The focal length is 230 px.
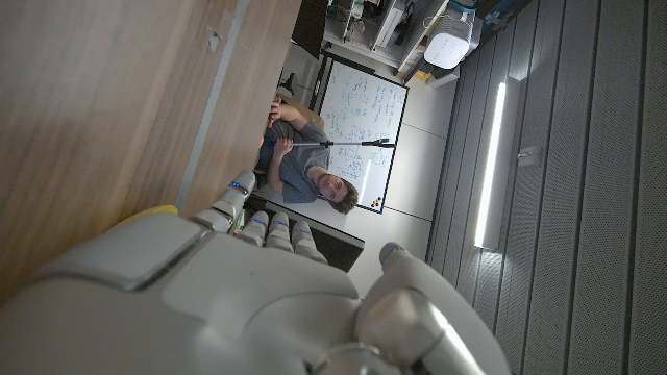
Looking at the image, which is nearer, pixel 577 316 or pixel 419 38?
pixel 577 316

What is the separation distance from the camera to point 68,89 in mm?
105

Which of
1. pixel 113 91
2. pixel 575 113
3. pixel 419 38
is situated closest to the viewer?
pixel 113 91

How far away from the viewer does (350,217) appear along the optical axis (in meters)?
2.309

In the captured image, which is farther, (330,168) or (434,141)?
(434,141)

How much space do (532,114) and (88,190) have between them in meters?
2.231

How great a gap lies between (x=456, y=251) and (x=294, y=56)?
220.6 centimetres

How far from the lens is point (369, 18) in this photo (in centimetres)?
211.5

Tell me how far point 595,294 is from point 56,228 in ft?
5.714

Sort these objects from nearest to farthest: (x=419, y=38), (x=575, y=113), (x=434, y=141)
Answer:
1. (x=575, y=113)
2. (x=419, y=38)
3. (x=434, y=141)

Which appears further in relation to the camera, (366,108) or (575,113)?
(366,108)

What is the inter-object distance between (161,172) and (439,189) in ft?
8.523

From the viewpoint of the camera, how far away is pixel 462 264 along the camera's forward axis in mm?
1905

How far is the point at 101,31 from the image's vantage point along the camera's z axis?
11.2 cm

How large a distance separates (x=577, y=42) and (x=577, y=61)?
0.136 metres

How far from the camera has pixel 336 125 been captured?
2.094 metres

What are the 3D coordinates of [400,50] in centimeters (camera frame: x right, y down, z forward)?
(72.6, -133.4, 233.7)

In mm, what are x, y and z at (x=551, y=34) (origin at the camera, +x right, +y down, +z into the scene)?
(1587, -1042, 1645)

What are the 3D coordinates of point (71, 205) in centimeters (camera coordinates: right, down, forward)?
(-13.4, 0.6, 12.0)

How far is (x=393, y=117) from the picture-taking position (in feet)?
7.171

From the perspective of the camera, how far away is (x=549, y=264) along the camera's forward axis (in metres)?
1.299

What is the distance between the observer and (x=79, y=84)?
109 millimetres

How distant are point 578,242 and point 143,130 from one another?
1.777 meters
